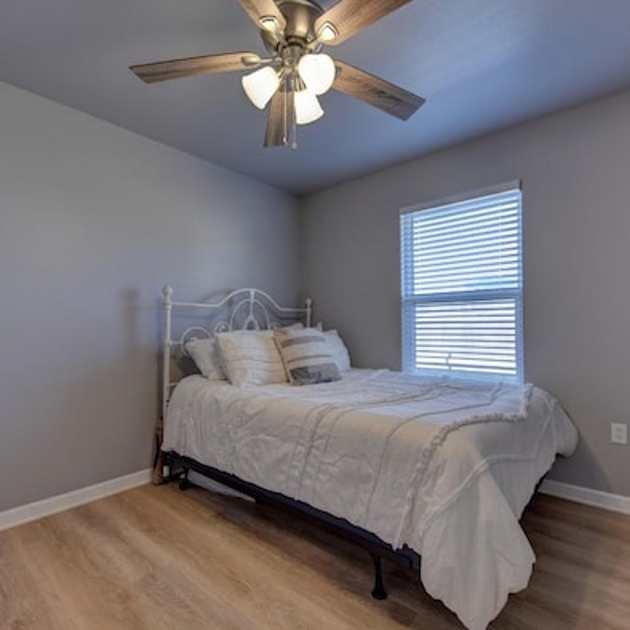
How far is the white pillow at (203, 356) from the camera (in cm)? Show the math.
Edges: (198, 338), (210, 379)
Real size ≈ 30.7 cm
Apparent size = √((210 - 198)² + (379 - 338)²) = 43 px
Focal length ≈ 410 px
Depth = focal length · real size / apparent size = 410 · 30.7 / 43 = 292.7 cm
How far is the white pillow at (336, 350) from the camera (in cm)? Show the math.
Edges: (330, 329), (348, 370)
Real size ≈ 37.4 cm
Apparent size = √((348 - 330)² + (370 - 329)²) = 45 px
Depth = focal length · real size / apparent size = 410 · 37.4 / 45 = 340.8 cm
